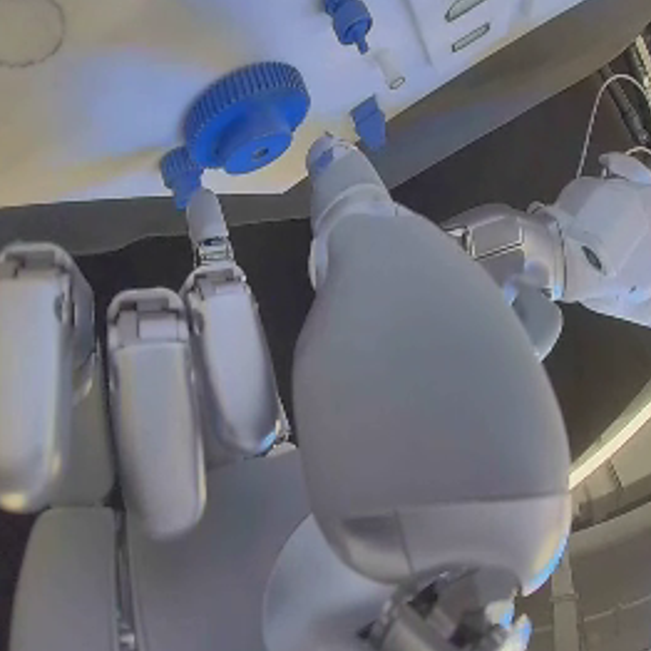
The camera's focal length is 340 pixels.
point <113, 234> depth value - 21 cm
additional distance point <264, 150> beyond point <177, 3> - 8 cm
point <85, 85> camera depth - 8 cm
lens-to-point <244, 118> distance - 12 cm
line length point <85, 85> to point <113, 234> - 15 cm
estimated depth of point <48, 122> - 8 cm
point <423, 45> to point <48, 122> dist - 18 cm
